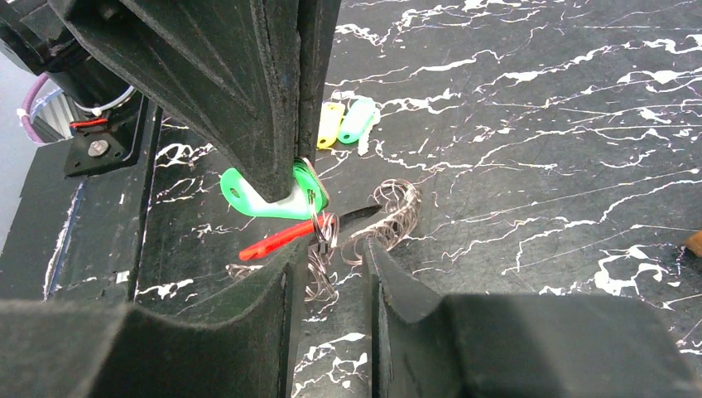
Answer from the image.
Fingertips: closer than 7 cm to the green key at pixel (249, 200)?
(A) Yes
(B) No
A
